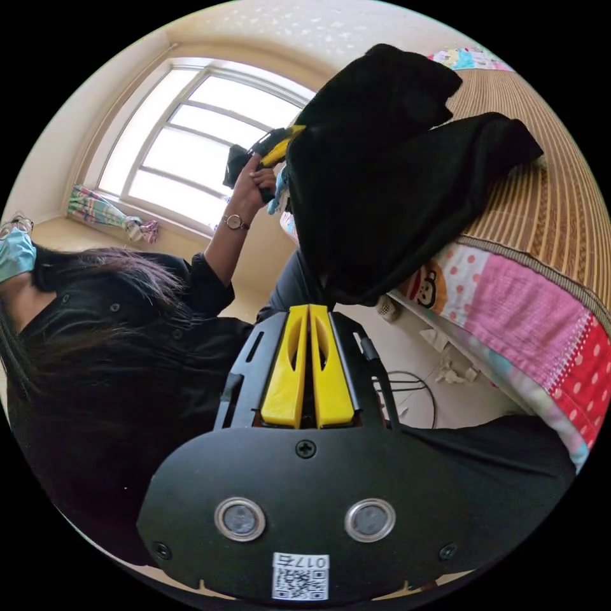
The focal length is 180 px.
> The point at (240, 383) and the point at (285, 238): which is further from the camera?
The point at (285, 238).
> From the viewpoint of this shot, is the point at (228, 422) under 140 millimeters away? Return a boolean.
True
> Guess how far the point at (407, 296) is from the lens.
About 240 millimeters.
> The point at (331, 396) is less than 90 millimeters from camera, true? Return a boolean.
True
